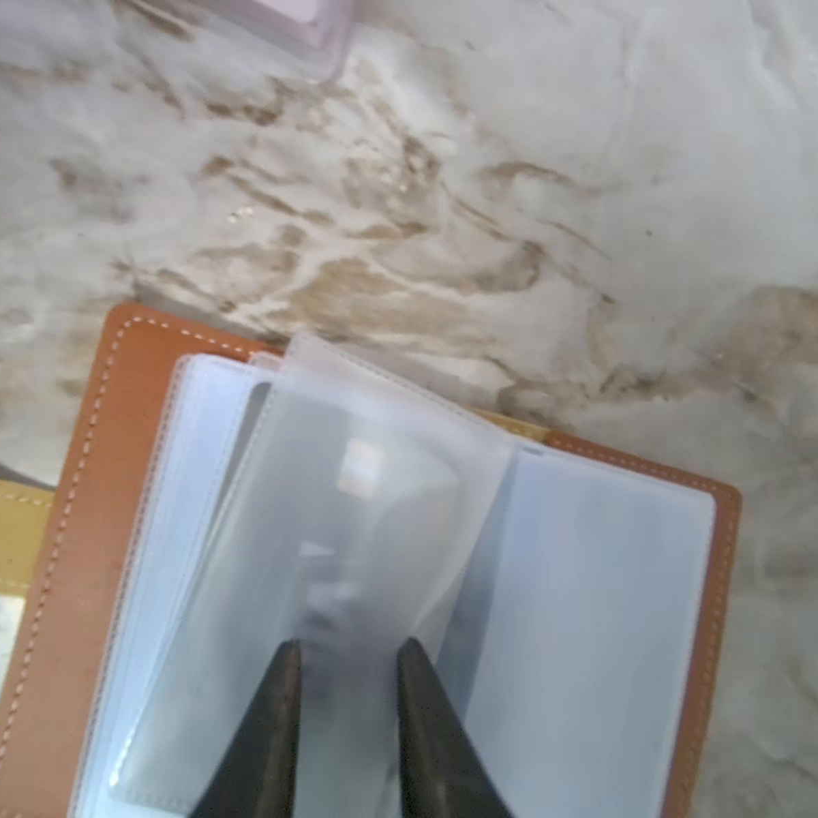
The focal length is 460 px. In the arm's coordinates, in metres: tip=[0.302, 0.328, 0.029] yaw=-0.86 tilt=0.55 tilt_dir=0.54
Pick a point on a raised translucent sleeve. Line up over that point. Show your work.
Raised translucent sleeve: pixel (345, 510)
Going straight down, the gripper lands at: (345, 660)
Error right in the picture ≈ 0.000 m
Error up in the picture ≈ 0.029 m
Picture right, in the arm's axes = (cos(yaw), sin(yaw)) = (cos(-0.86), sin(-0.86)) = (0.652, -0.758)
Picture up, in the arm's axes = (-sin(yaw), cos(yaw)) = (0.758, 0.652)
Move = error right × picture right + error up × picture up = 0.000 × (0.652, -0.758) + 0.029 × (0.758, 0.652) = (0.022, 0.019) m
Target = tip + move = (0.302, 0.328) + (0.022, 0.019) = (0.324, 0.347) m
Distance to move = √(0.022² + 0.019²) = 0.029 m
Lined up already (within 0.02 m)? 0.029 ≥ 0.02, so no
